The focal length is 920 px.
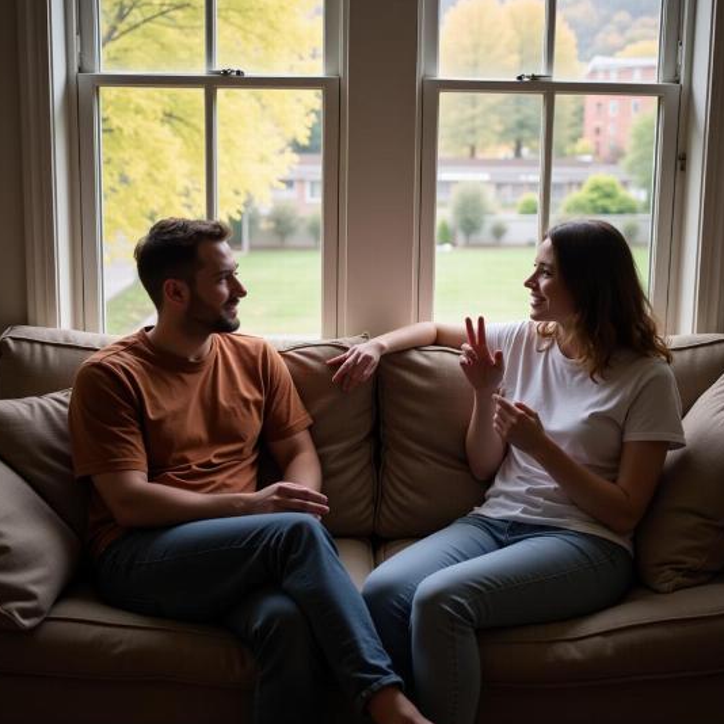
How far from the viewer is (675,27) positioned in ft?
8.97

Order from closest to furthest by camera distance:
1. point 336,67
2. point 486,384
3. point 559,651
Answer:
point 559,651 < point 486,384 < point 336,67

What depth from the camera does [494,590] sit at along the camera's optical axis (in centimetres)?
185

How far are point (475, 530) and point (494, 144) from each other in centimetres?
122

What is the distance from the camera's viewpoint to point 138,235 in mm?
2772

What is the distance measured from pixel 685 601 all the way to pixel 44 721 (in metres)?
1.34

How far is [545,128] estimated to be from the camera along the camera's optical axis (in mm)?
2735

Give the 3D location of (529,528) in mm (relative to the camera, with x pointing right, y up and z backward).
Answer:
(375, -372, -2058)

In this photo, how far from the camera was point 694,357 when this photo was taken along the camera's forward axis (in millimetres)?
2402

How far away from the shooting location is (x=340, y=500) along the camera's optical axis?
7.72ft

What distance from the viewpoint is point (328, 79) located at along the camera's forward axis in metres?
2.67

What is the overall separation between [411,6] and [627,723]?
191 cm

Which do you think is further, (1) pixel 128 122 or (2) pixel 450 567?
(1) pixel 128 122

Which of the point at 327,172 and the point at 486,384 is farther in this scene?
the point at 327,172

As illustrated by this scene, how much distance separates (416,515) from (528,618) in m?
0.52

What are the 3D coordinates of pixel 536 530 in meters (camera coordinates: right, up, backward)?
(0.39, -0.38, -2.04)

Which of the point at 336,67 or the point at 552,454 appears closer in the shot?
the point at 552,454

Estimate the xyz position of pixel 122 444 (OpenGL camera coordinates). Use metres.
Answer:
(-0.52, -0.18, -1.98)

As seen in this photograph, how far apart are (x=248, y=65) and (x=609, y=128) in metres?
1.09

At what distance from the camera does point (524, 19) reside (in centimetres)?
271

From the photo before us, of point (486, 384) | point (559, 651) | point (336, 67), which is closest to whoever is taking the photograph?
point (559, 651)

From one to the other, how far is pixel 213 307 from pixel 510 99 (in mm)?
1194

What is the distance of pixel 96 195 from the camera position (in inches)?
108
